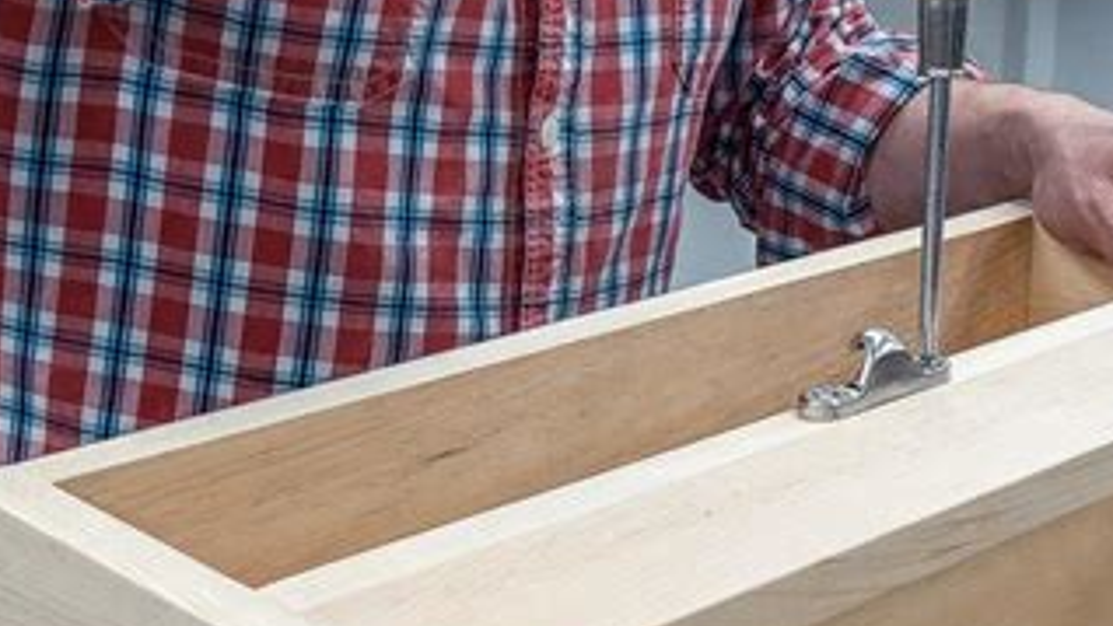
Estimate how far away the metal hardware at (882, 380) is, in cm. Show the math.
Edge pixels: (797, 412), (948, 360)
True size ~ 4.7 cm
Size in pixels = sqrt((948 - 797)**2 + (412 - 360)**2) = 160 px
Focal length ~ 1930 px
Distance from the camera = focal length * true size / size in pixels = 1930 * 4.7 / 160 = 56.7 cm
